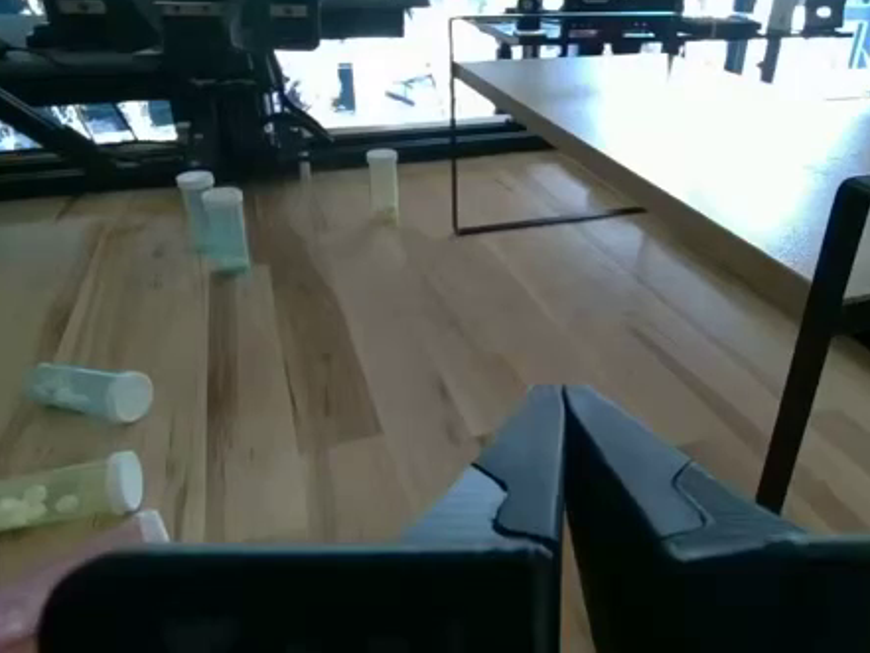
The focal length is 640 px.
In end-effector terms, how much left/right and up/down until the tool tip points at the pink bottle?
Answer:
Left: 208 millimetres / down: 145 millimetres
